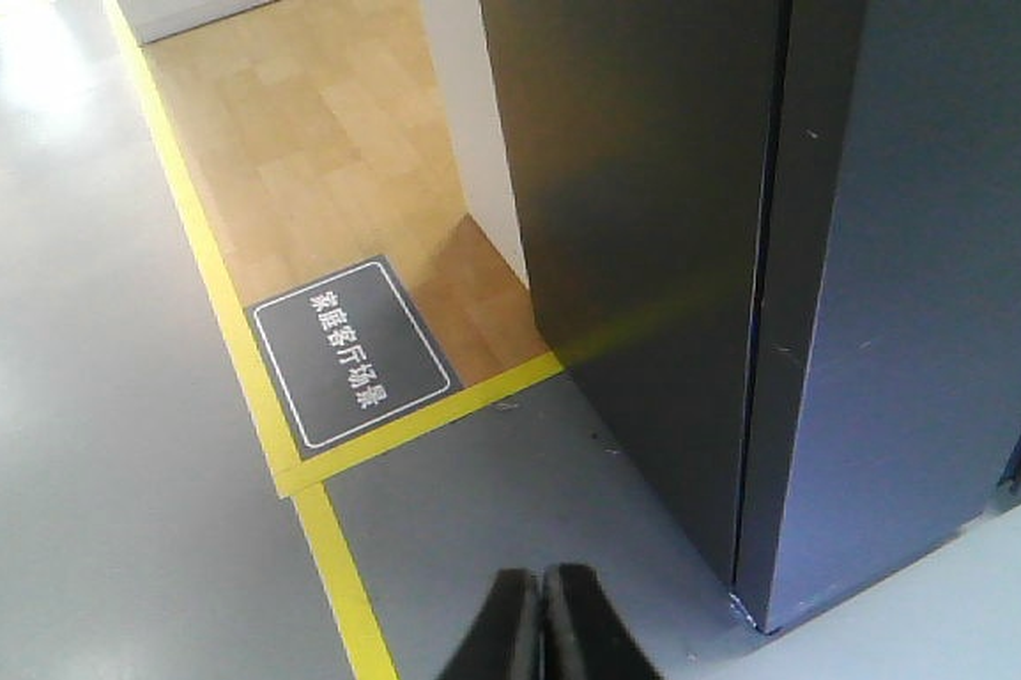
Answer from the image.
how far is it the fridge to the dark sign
Approx. 40.2 in
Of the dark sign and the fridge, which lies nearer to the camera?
The fridge
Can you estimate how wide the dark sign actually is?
Approx. 10.8 in
